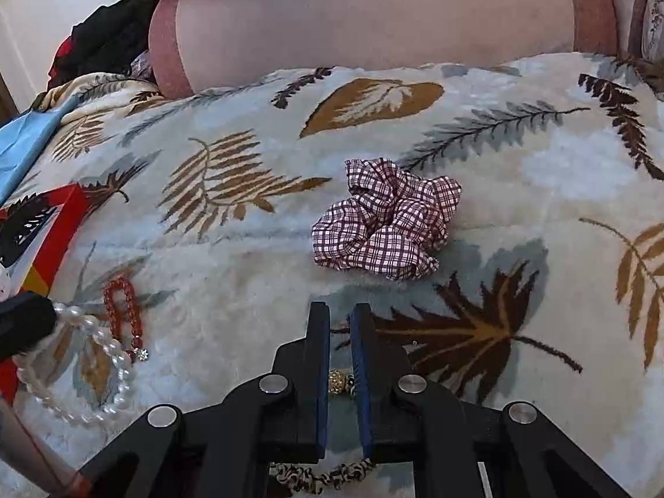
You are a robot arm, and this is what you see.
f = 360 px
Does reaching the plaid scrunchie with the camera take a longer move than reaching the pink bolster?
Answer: no
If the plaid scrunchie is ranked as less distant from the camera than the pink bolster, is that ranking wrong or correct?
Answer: correct
